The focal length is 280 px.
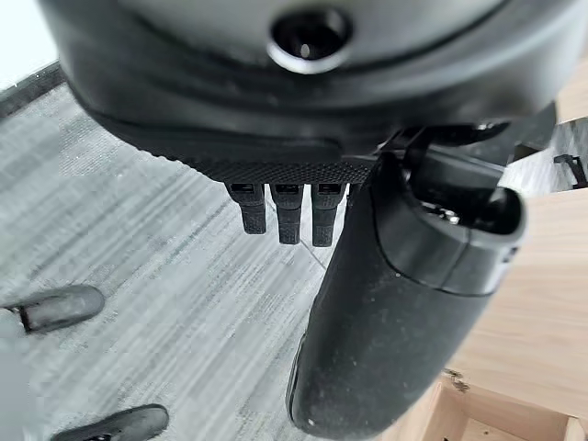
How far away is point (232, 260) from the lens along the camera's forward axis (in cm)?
66.5

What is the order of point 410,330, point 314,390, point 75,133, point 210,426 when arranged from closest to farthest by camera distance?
point 410,330, point 314,390, point 75,133, point 210,426

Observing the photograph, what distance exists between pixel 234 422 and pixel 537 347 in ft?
2.349

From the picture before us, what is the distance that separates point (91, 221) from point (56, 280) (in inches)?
4.53

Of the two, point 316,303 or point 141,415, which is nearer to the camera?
point 316,303

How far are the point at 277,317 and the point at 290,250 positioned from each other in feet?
0.585

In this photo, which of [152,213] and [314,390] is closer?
[314,390]

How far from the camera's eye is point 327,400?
0.083 m

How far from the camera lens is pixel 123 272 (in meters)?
0.542

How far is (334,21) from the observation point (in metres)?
0.040

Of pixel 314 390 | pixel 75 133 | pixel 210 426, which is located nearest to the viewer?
pixel 314 390

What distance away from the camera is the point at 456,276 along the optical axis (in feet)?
0.180

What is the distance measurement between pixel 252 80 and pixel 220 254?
0.637m

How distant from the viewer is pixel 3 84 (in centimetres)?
41.9

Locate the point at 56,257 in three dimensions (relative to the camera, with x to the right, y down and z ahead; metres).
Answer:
(-0.438, 0.047, 0.490)

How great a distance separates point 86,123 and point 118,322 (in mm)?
379

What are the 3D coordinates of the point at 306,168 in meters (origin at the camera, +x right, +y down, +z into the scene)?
(0.000, -0.018, 0.082)

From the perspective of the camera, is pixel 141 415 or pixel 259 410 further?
pixel 259 410

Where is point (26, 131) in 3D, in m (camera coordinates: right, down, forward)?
(-0.482, -0.171, 0.476)

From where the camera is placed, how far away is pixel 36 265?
1.555ft

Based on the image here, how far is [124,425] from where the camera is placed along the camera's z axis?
49.8cm

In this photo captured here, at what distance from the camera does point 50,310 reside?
0.471 meters

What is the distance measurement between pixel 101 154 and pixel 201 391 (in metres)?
0.527
